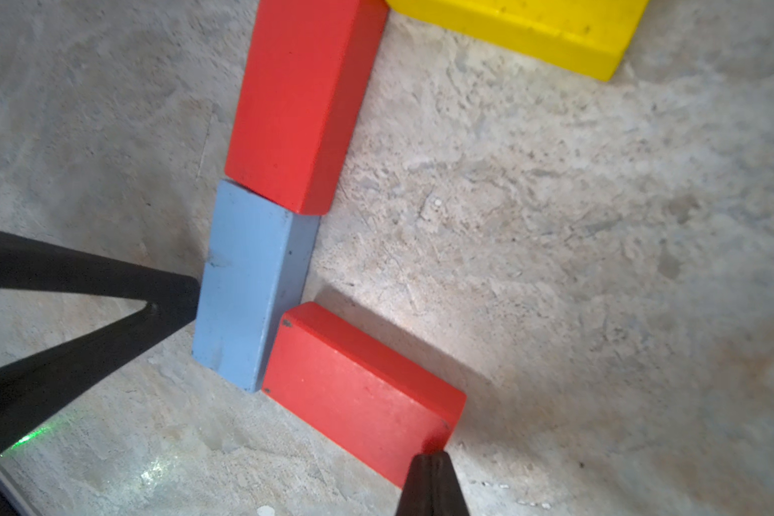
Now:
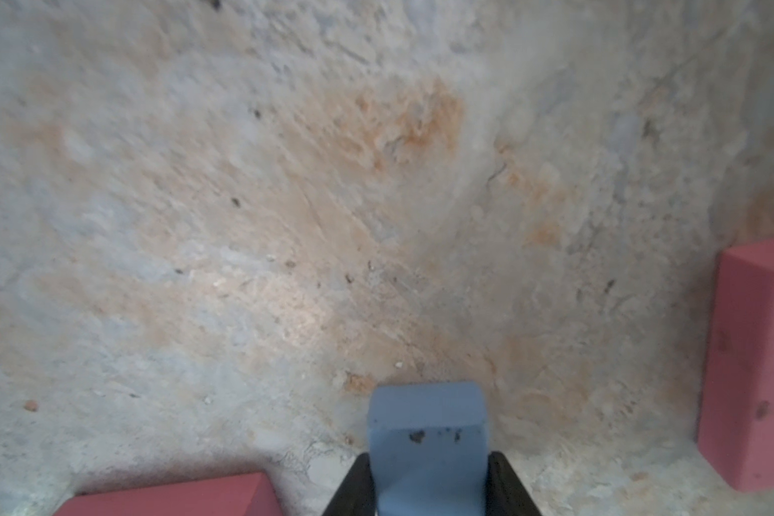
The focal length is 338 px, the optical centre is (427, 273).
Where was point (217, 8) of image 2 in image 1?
out of view
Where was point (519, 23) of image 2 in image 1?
out of view
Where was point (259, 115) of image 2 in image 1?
out of view
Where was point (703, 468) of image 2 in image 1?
out of view
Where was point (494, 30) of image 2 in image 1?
out of view
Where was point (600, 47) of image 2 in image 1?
out of view
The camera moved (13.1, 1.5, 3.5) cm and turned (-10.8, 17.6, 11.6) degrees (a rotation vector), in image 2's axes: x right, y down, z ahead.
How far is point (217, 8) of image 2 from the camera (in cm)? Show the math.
Match in image 1: out of view, so can't triangulate
Depth ≈ 6.1 cm
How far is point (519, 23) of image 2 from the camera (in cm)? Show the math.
Match in image 1: out of view, so can't triangulate
Depth ≈ 6.4 cm
